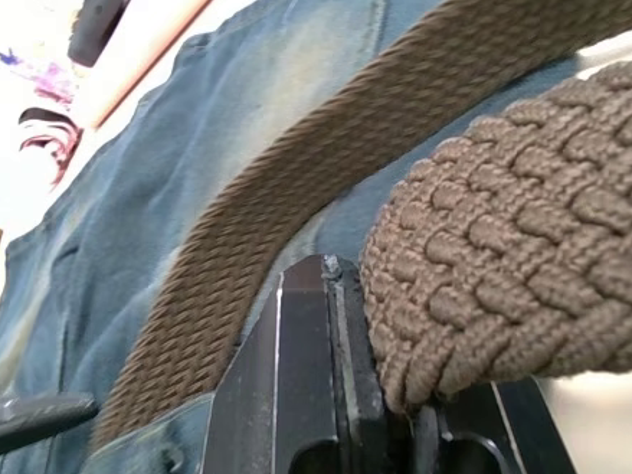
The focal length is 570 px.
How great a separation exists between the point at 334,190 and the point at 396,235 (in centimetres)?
11.4

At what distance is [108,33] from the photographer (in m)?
0.57

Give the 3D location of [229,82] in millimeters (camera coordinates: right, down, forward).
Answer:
(-48, -86, 318)

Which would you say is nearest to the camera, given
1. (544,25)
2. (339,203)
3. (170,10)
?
(544,25)

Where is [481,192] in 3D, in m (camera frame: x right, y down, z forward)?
(0.018, -0.005, 0.062)

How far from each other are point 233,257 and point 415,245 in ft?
0.43

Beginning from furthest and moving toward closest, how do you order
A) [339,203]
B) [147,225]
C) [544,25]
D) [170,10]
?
[170,10]
[147,225]
[339,203]
[544,25]

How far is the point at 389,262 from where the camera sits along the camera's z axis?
0.222ft

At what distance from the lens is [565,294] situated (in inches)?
2.10

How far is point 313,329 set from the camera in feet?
0.22

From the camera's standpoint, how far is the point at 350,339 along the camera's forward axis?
6.6 centimetres

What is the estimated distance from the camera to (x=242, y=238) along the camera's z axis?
0.621 feet

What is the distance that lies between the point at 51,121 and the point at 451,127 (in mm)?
609

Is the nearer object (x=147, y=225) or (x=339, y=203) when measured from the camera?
(x=339, y=203)

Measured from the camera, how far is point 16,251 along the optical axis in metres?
0.60

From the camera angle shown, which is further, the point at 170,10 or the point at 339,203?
the point at 170,10

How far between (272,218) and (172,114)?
0.20 metres

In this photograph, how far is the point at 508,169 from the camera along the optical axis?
0.06 metres

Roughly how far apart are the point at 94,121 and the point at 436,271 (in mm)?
611

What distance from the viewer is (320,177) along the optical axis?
0.585ft

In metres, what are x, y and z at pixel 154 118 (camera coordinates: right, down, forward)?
(-0.107, -0.078, 0.376)

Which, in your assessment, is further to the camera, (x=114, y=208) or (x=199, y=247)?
(x=114, y=208)

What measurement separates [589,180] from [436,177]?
0.02 m
